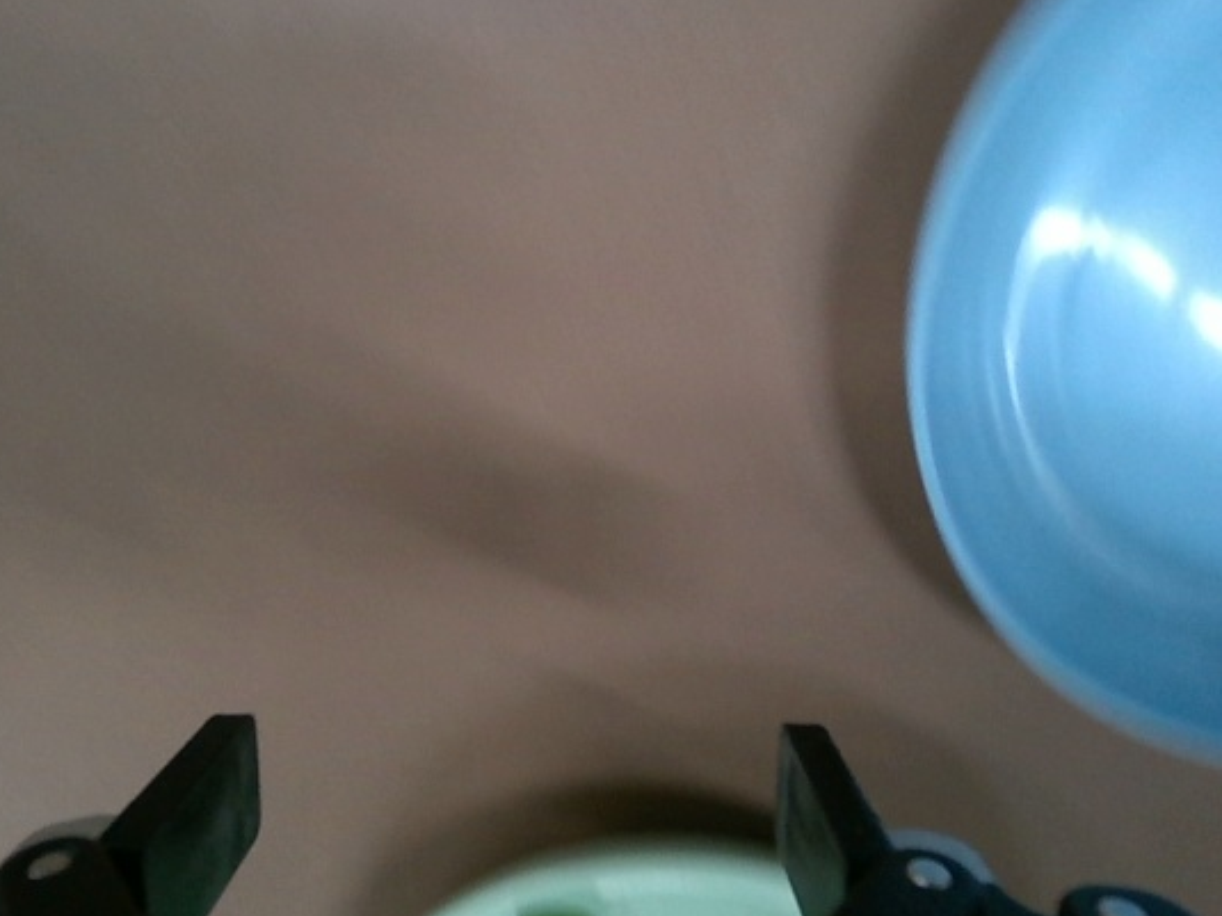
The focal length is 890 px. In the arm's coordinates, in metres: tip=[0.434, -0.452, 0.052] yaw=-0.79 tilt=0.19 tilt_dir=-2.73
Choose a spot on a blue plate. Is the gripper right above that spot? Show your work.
Blue plate: at (1104, 307)
Where the gripper would land: (550, 617)
Gap right in the image ≈ 0.120 m
Gap up in the image ≈ 0.077 m
Image right, in the arm's axes = (cos(yaw), sin(yaw)) = (cos(-0.79), sin(-0.79)) = (0.704, -0.710)
Image up, in the arm's axes = (-sin(yaw), cos(yaw)) = (0.710, 0.704)
Move = gap right × image right + gap up × image up = 0.120 × (0.704, -0.710) + 0.077 × (0.710, 0.704) = (0.139, -0.031) m
New position = tip + move = (0.434, -0.452) + (0.139, -0.031) = (0.573, -0.483) m
Length of the move = √(0.139² + (-0.031)²) = 0.142 m
Lined up (within 0.02 m)? 0.142 ≥ 0.02, so no
